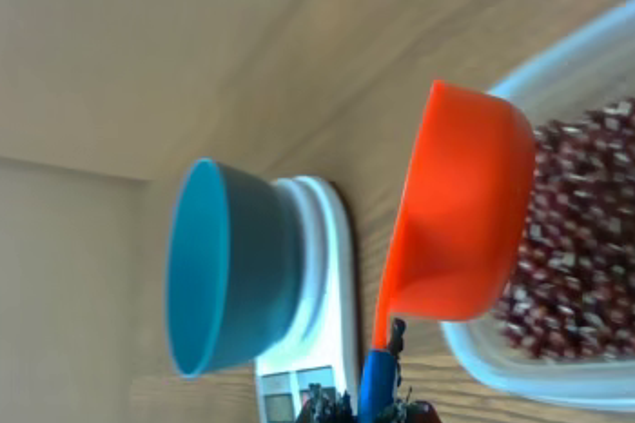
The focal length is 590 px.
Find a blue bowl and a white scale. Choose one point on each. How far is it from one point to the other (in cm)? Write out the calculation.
Blue bowl: at (234, 245), depth ≈ 38.9 cm
White scale: at (311, 356), depth ≈ 44.3 cm
Difference in the image plane ≈ 9.6 cm
Depth difference = 44.3 - 38.9 = 5.4 cm
Total distance = √(difference in the image plane² + depth difference²) = √(9.6² + 5.4²) = 11.0 cm
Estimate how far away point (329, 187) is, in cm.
47.2
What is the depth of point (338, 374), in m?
0.413
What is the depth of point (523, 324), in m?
0.233
